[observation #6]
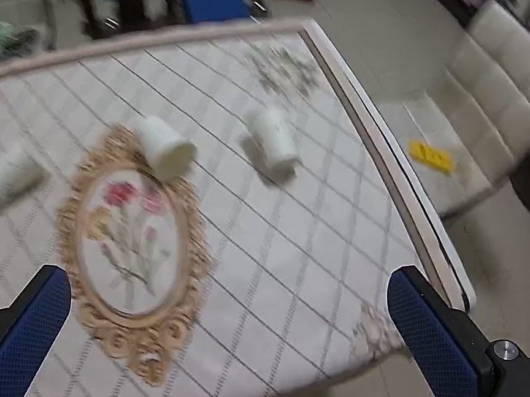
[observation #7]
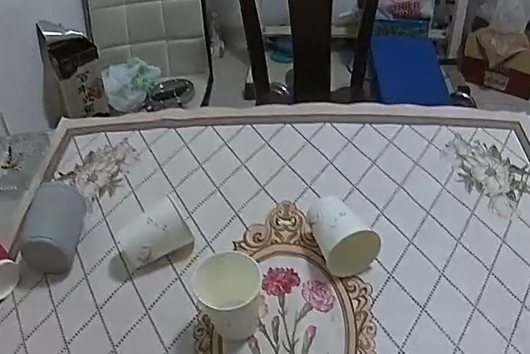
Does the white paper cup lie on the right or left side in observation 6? Left.
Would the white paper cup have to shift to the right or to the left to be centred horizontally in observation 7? Left.
